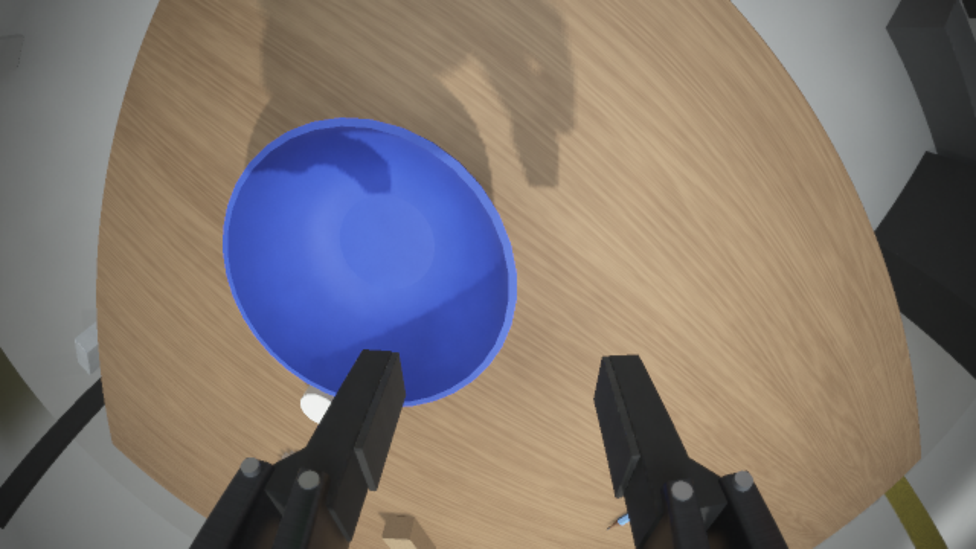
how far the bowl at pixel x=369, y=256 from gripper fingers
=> 4.4 in.
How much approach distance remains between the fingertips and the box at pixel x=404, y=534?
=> 2.8 in or so.
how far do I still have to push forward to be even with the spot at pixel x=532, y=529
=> Roughly 3.5 in.
